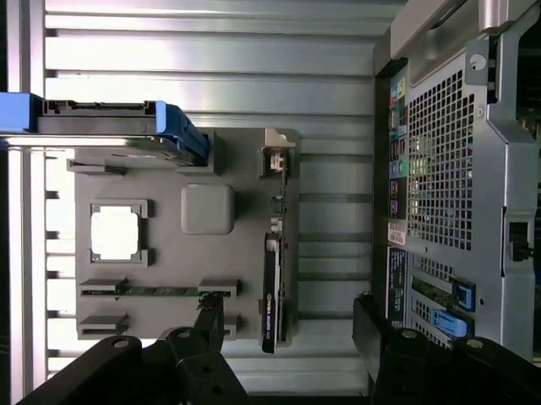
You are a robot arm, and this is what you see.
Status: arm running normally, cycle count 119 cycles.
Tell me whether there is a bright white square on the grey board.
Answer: Yes, there is a bright white square on the left part of the board.
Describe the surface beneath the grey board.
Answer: It is a shiny, silvery surface with long parallel ridges.
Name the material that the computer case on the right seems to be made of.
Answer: Mostly metal
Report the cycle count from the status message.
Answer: The cycle count is 119 cycles.
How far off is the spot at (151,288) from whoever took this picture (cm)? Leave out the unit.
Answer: 31.7
